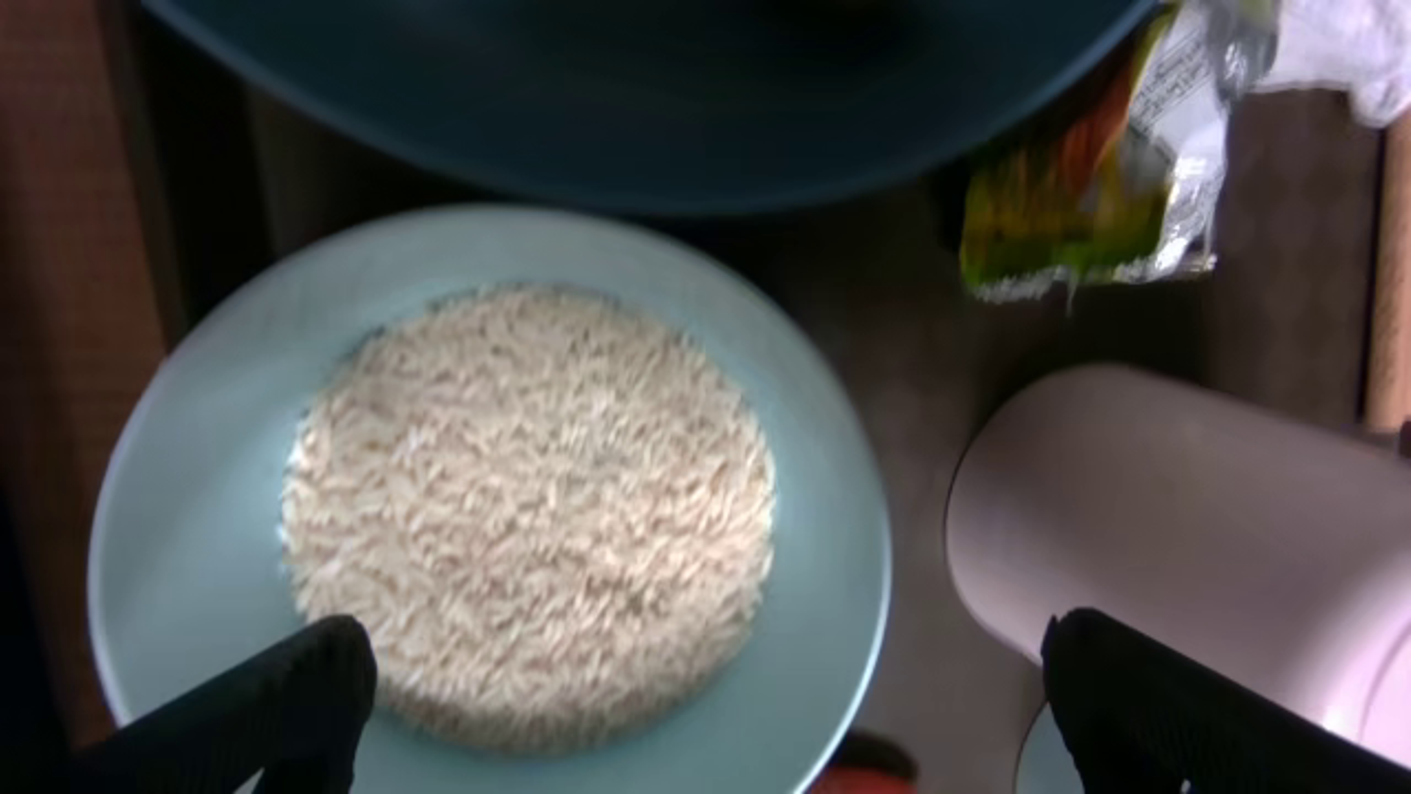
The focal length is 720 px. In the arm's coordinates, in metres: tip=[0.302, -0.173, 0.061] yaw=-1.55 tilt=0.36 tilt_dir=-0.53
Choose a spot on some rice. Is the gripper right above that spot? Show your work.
Rice: at (532, 475)
Where the gripper would land: (657, 529)
Offset right in the picture ≈ -0.025 m
Offset up in the picture ≈ 0.012 m
Picture right, in the arm's axes = (cos(yaw), sin(yaw)) = (cos(-1.55), sin(-1.55)) = (0.021, -1.000)
Picture up, in the arm's axes = (-sin(yaw), cos(yaw)) = (1.000, 0.021)
Move = offset right · picture right + offset up · picture up = -0.025 · (0.021, -1.000) + 0.012 · (1.000, 0.021) = (0.011, 0.025) m
Target = tip + move = (0.302, -0.173) + (0.011, 0.025) = (0.313, -0.148) m
Distance to move = √(0.011² + 0.025²) = 0.027 m
Lined up (within 0.02 m)? 0.027 ≥ 0.02, so no
